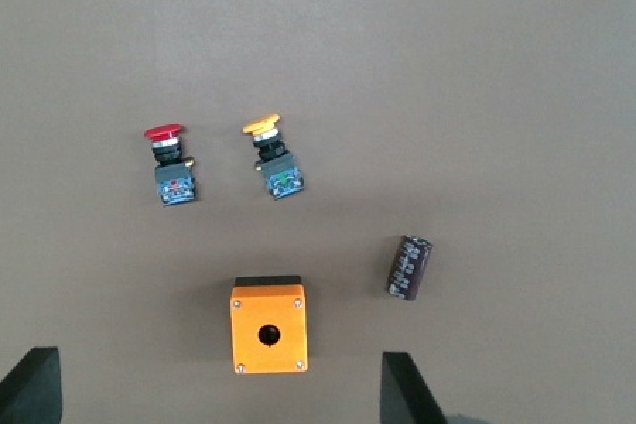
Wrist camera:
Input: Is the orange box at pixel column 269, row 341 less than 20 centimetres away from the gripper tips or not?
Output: no
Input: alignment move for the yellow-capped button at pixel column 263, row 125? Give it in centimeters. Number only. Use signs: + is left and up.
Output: (-1.6, +5.6)
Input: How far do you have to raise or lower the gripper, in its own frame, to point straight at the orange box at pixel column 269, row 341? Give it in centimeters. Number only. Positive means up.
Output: -15.6
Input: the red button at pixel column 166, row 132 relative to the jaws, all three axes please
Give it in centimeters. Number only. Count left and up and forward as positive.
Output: (+8.0, +4.9, +38.5)
